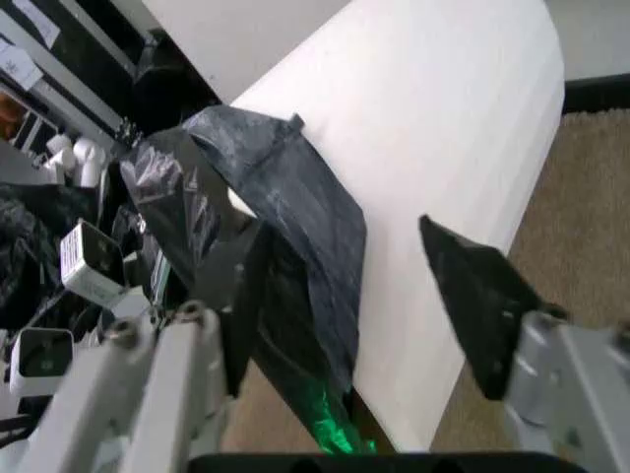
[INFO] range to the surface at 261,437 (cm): 61.4
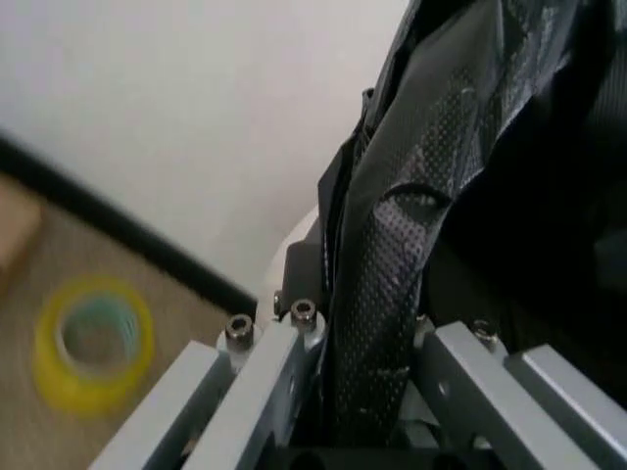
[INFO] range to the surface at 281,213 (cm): 45.9
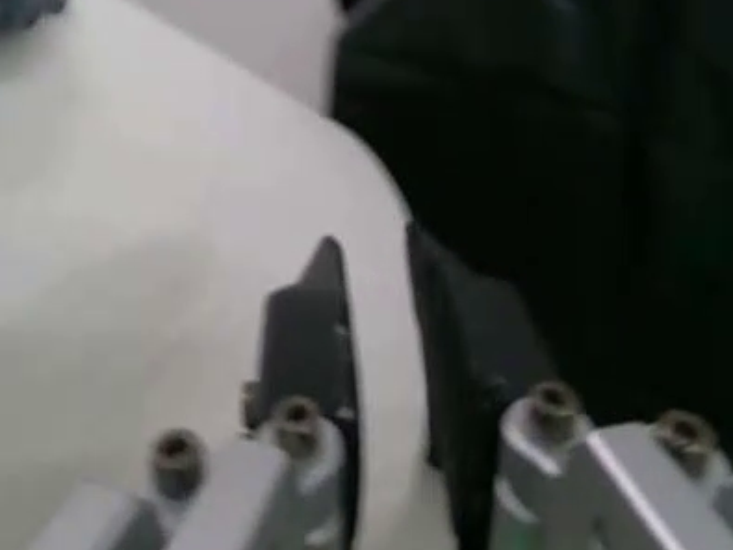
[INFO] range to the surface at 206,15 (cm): 50.8
